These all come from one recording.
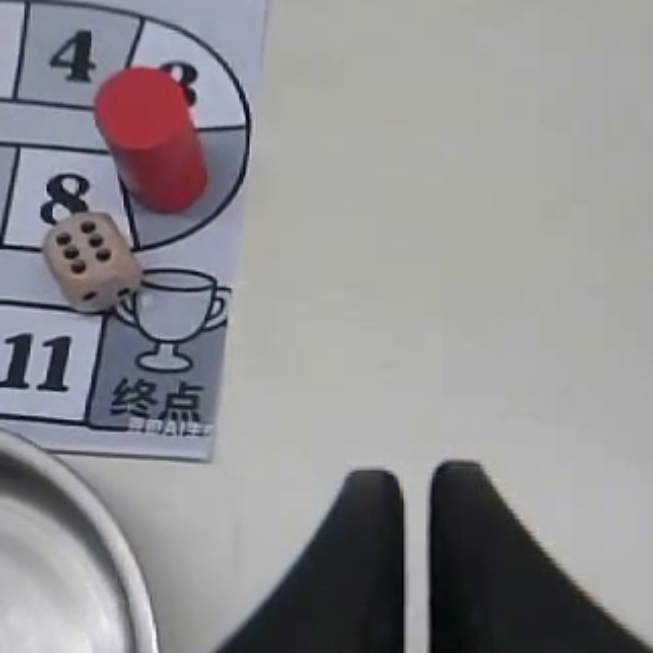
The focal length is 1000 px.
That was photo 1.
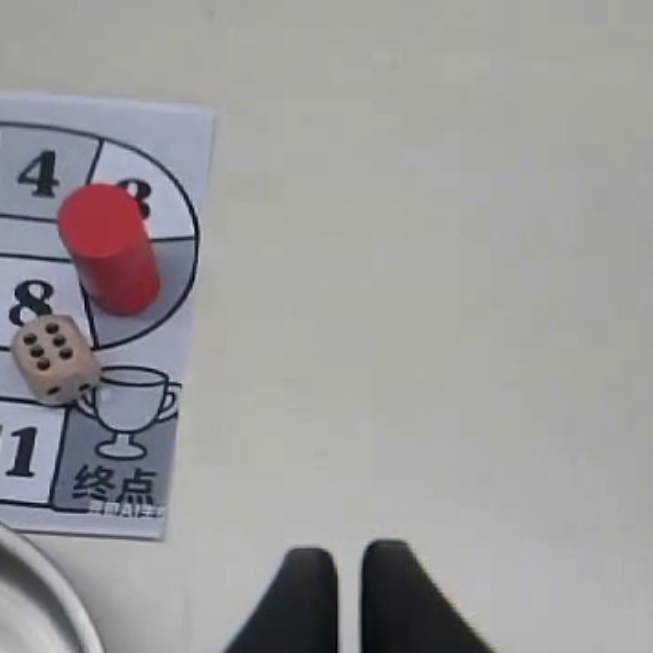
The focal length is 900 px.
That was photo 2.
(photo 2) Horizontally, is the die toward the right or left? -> Left
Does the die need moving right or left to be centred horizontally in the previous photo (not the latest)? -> Right
